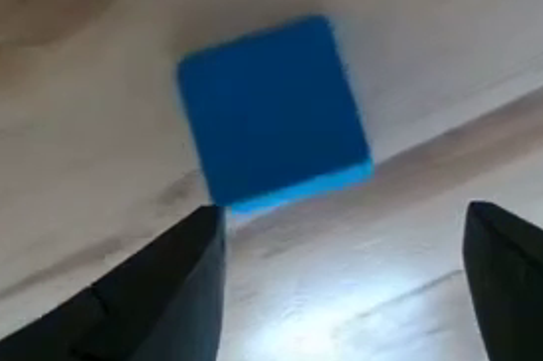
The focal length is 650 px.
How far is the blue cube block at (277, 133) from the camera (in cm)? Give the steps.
Real size: about 3.0 cm
Opposite edges: (248, 37), (297, 196)
Size in the image = sqrt((297 - 248)^2 + (196 - 37)^2) = 166 px
Distance from the camera = focal length * real size / size in the image = 650 * 3.0 / 166 = 11.7 cm
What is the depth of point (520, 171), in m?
0.147
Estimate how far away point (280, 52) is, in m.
0.116
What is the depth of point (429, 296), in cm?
16.8
